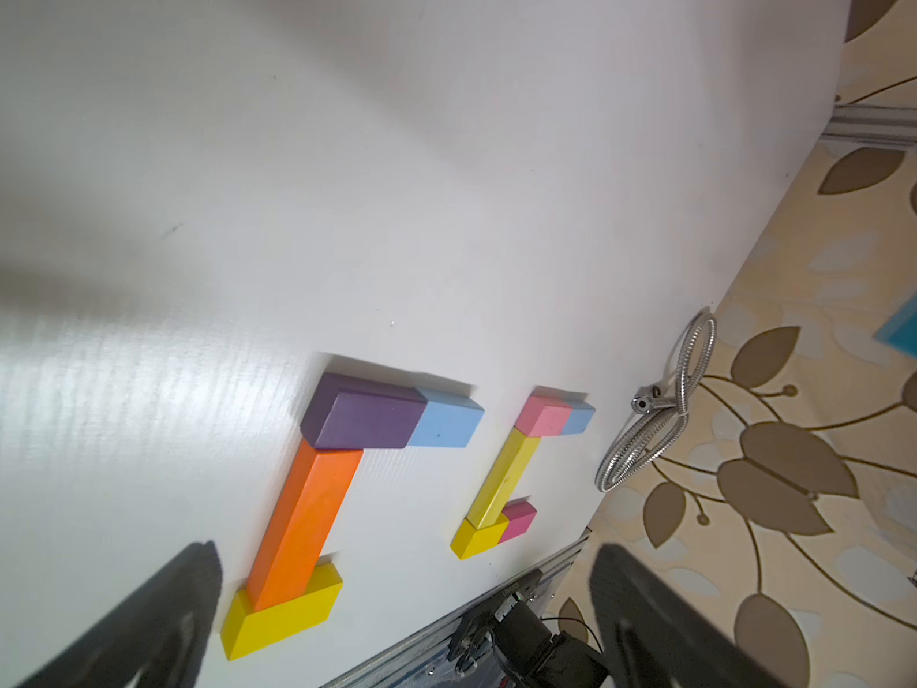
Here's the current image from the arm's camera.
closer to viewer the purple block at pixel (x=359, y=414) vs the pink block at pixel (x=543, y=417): purple block
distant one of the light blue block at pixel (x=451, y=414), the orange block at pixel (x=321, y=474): light blue block
